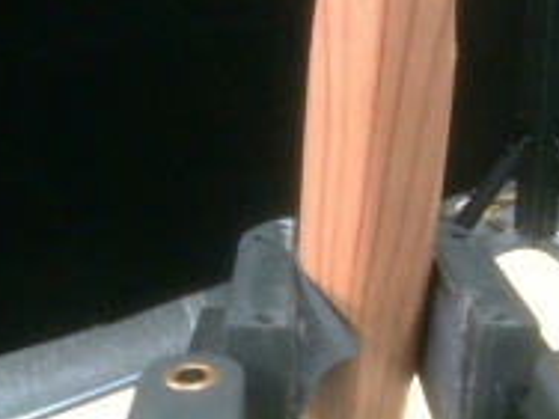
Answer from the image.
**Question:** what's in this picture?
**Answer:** a dark gripper is holding a piece of reddish-brown wood upright between its two jaws.

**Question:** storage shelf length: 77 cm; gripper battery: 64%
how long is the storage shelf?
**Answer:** the storage shelf is 77 cm long.

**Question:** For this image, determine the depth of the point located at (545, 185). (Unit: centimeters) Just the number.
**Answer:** 151.3

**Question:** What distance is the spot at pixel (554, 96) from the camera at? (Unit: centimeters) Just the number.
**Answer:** 137.5

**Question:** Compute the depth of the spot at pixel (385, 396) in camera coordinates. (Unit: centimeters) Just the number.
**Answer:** 9.3

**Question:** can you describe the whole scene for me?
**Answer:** an upright piece of wood with visible grain sits between two dark grey gripper jaws, with a brass-coloured ring on a dark part at the lower left. behind it is a large black area, with a grey surface along the lower left. on the right there are some dark bars and a pale, cream-coloured patch.

